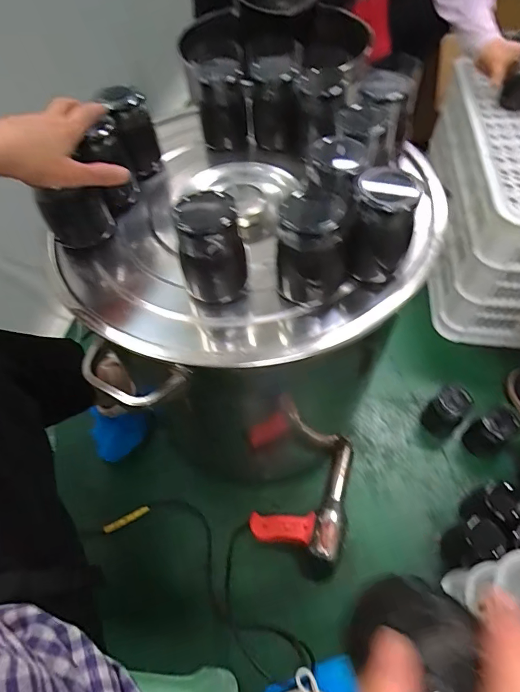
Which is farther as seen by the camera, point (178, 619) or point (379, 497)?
point (379, 497)

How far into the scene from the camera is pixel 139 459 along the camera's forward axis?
781mm

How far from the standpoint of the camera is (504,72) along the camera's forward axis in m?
0.841

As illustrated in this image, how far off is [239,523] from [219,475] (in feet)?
0.378

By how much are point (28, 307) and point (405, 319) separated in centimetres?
89.0

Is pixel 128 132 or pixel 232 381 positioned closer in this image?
pixel 128 132

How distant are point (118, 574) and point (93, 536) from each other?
0.083 metres

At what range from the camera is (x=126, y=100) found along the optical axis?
1.555ft

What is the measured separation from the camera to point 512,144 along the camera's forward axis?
786mm

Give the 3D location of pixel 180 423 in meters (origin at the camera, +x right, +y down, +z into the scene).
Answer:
(-0.150, 0.146, 0.775)

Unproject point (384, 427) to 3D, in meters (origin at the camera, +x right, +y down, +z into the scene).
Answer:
(0.244, 0.159, 0.801)

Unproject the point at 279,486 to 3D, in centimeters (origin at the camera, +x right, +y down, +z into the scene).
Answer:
(3.5, 25.4, 73.7)

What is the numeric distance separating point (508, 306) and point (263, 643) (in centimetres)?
74.7

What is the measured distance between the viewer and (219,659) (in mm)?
594

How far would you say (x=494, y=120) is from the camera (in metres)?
0.836

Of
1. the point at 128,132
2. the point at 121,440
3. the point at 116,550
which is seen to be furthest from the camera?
the point at 121,440

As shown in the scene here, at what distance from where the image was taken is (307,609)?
0.616 m

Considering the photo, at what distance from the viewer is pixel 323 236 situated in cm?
33.7

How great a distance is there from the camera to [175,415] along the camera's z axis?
2.513ft

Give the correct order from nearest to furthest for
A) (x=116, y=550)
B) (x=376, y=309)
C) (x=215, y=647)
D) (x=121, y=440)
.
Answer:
1. (x=376, y=309)
2. (x=215, y=647)
3. (x=116, y=550)
4. (x=121, y=440)

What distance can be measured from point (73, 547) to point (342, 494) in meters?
0.443

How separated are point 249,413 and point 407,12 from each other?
1238 mm
